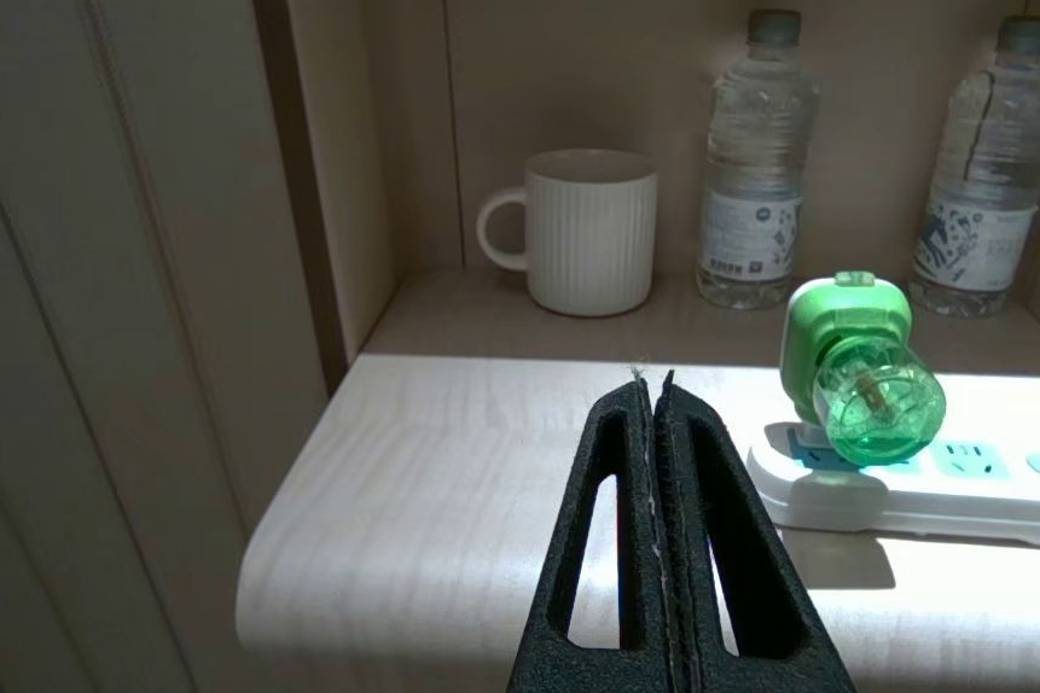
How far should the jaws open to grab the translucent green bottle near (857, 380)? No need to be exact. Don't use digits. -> two inches
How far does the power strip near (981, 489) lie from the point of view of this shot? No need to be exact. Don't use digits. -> fourteen inches
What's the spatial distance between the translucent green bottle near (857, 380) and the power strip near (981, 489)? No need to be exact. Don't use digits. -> four inches
